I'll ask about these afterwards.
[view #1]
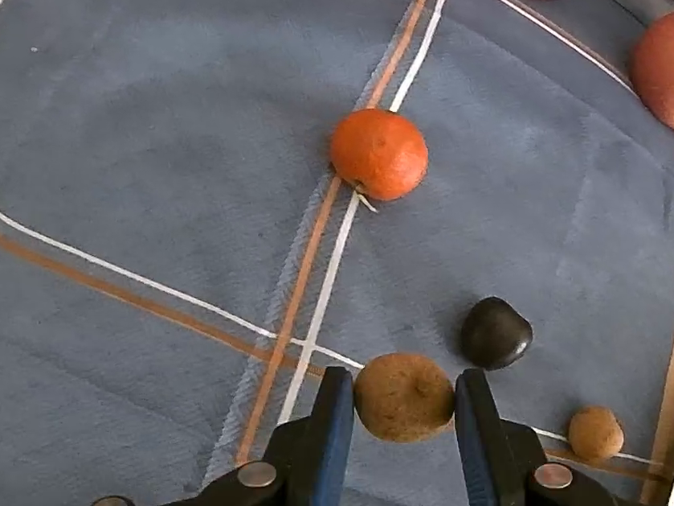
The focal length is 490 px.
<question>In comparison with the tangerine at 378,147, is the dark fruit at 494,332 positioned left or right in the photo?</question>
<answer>right</answer>
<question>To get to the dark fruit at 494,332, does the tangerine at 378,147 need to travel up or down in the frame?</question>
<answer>down</answer>
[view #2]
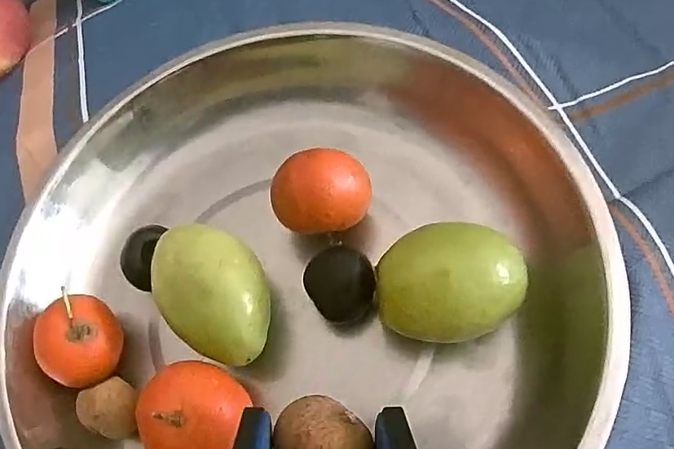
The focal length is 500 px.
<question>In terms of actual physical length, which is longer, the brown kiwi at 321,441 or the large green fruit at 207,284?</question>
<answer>large green fruit</answer>
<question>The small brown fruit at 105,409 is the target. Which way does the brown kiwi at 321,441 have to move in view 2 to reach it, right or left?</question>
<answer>left</answer>
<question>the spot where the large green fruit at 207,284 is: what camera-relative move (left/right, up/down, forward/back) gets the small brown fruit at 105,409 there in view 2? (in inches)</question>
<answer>right 1.7, up 1.8, back 0.3</answer>
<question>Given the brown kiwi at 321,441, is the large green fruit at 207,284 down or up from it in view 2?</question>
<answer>up</answer>
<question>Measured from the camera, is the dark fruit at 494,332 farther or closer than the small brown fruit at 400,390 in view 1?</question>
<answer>farther</answer>
